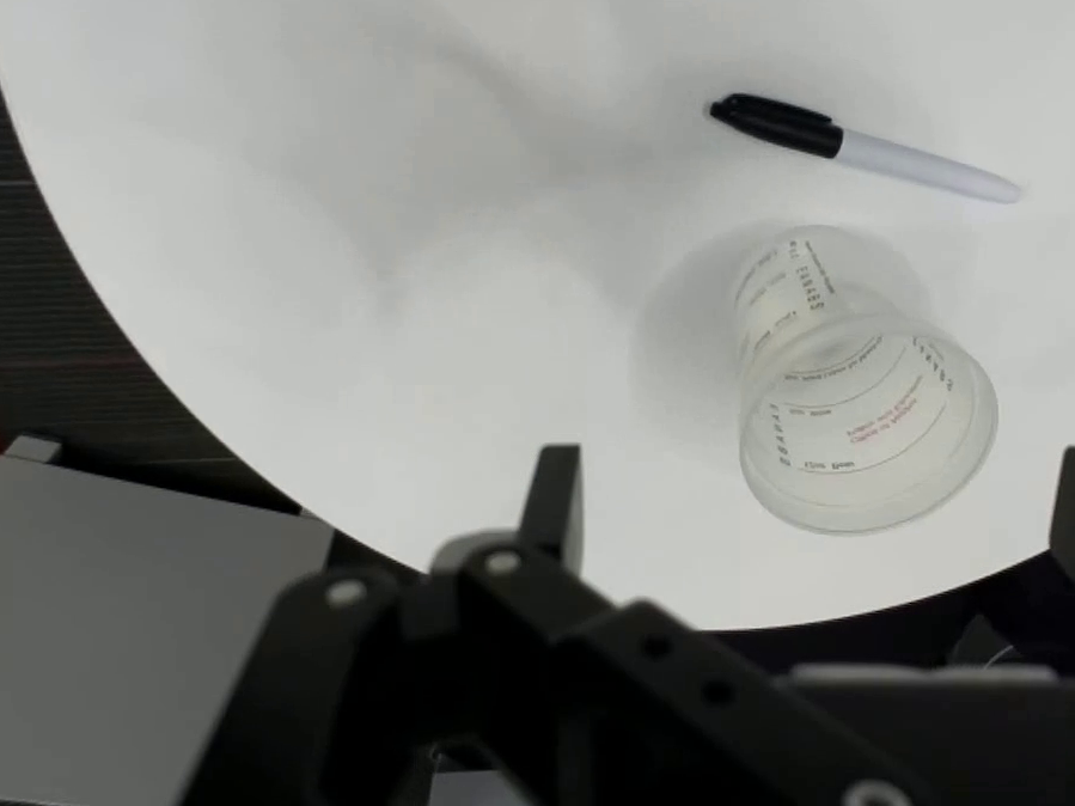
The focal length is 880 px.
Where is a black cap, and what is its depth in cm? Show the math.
Position in the image: (781, 124)
Opposite edges: (713, 103), (841, 142)
Size in pixels = sqrt((841 - 713)^2 + (142 - 103)^2) = 134 px
Real size ≈ 5.5 cm
Depth = focal length * real size / size in pixels = 880 * 5.5 / 134 = 36.1 cm
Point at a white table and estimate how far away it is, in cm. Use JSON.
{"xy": [299, 304], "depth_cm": 38.5}
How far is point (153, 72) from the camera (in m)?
0.323
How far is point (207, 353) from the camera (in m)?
0.393
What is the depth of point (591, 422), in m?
0.436
